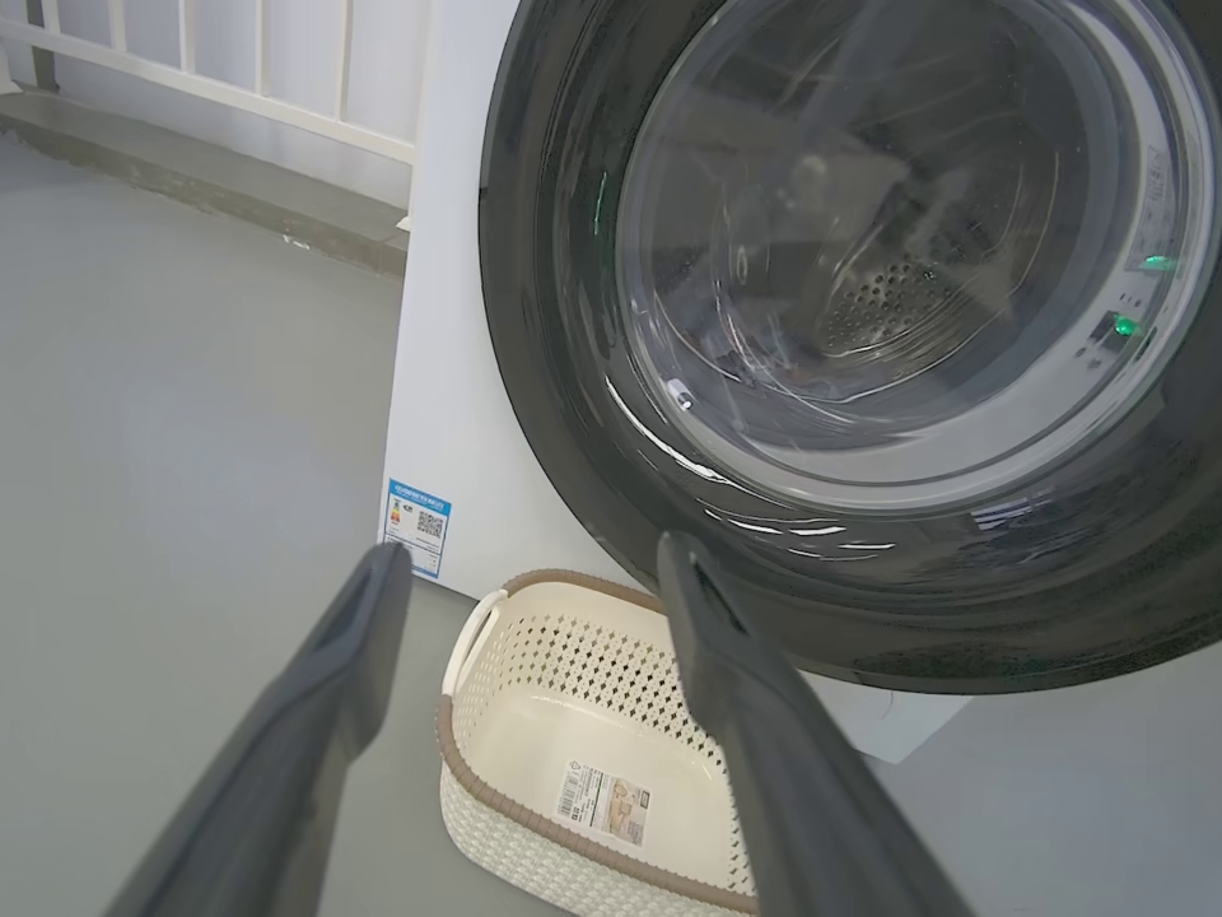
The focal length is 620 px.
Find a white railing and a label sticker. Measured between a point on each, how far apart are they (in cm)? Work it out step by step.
White railing: pixel (110, 55), depth ≈ 118.9 cm
Label sticker: pixel (601, 800), depth ≈ 51.9 cm
Difference across the image ≈ 140.2 cm
Depth difference = 118.9 - 51.9 = 67.0 cm
Straight-line distance = √(difference across the image² + depth difference²) = √(140.2² + 67.0²) = 155.4 cm
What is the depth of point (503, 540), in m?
0.583
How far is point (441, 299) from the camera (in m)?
0.474
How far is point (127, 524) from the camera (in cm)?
63.3
